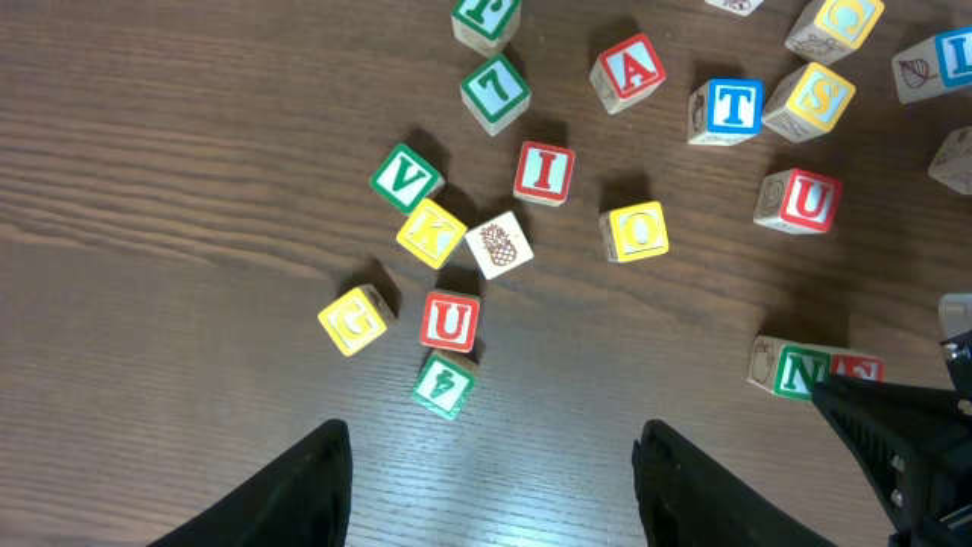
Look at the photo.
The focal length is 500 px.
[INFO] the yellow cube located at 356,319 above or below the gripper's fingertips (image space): above
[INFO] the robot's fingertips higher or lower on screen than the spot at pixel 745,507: higher
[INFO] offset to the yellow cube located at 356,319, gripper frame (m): left: 0.076, down: 0.076 and forward: 0.171
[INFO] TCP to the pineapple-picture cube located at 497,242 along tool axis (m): 0.187
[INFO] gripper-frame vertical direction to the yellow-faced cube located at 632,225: down
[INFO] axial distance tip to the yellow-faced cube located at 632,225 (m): 0.191
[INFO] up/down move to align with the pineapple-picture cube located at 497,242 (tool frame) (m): down: 0.035
